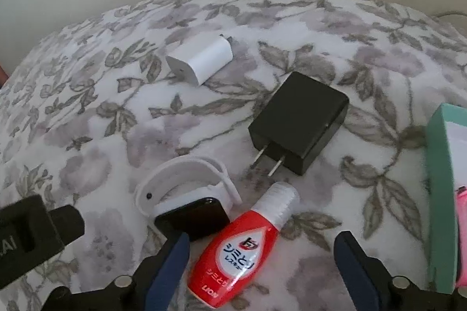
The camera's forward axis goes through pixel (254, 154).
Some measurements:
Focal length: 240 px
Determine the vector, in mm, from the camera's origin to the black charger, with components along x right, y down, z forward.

(25, -31, 132)

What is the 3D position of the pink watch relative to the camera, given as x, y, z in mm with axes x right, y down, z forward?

(124, 17, 105)

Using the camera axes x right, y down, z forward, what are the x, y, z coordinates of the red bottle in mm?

(-11, 40, 108)

